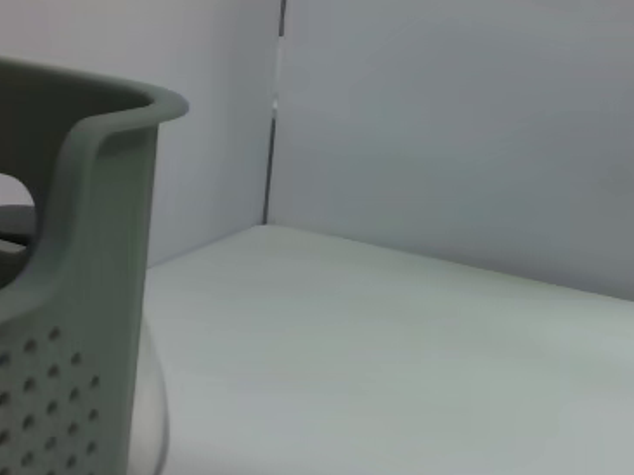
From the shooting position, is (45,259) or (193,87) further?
(193,87)

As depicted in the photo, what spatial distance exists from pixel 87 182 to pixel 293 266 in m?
0.56

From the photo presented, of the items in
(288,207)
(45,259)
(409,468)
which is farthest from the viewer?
(288,207)

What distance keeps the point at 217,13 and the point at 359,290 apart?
0.751ft

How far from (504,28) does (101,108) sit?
0.56 metres

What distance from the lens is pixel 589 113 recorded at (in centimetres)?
81.1

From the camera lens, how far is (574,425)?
56.8 cm

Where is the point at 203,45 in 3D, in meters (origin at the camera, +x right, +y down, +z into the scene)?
(-0.082, -0.139, 0.780)

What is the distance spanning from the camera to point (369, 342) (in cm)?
66.5

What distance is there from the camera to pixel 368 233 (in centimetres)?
89.5

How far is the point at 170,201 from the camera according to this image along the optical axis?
30.58 inches

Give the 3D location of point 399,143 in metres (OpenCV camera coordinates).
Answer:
(0.067, -0.077, 0.870)

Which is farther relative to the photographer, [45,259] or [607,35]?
[607,35]

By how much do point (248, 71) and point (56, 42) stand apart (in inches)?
9.49

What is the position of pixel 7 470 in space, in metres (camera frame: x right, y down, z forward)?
(-0.074, 0.056, 0.253)

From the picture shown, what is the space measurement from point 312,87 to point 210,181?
12.9 cm

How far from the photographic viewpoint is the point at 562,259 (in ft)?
2.76

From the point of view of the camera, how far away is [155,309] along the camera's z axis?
0.69m

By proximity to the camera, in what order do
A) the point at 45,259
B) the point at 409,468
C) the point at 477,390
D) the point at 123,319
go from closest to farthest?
the point at 45,259, the point at 123,319, the point at 409,468, the point at 477,390

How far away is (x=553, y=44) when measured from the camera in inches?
31.91

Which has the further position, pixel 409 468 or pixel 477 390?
pixel 477 390

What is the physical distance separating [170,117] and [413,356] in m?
0.39

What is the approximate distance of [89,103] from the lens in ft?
1.06
